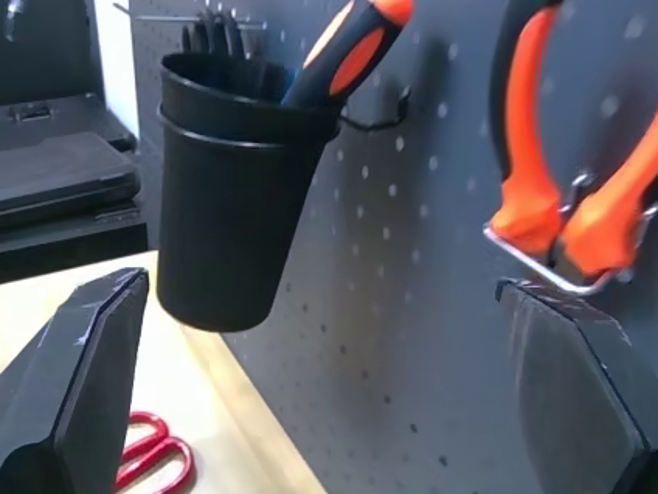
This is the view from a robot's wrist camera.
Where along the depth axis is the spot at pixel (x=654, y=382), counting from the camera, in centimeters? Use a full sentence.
The z-distance from the camera to the spot at pixel (x=654, y=382) is 8.9 cm.
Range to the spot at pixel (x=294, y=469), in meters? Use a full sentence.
Relative to the camera, the spot at pixel (x=294, y=469) sits at a depth of 0.467 m.
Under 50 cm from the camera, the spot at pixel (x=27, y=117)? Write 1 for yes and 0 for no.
0
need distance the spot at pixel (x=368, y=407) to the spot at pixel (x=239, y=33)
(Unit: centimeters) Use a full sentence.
Taking depth into account, the spot at pixel (x=368, y=407) and the spot at pixel (x=239, y=33) are 24.5 cm apart.
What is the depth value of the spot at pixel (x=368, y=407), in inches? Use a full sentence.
The spot at pixel (x=368, y=407) sits 14.8 in from the camera.
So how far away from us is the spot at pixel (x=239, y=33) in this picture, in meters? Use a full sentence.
Measured from the camera, the spot at pixel (x=239, y=33) is 0.385 m away.
